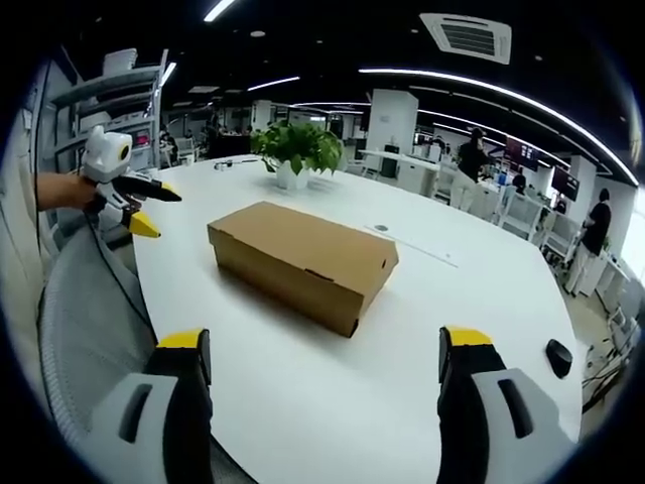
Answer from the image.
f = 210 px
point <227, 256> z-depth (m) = 0.35
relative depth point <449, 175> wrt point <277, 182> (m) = 1.65
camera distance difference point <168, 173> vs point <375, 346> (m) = 0.87
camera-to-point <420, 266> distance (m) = 0.45
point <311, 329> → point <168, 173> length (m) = 1.46
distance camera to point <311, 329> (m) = 0.29
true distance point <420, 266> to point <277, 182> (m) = 0.69
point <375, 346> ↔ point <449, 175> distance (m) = 3.03
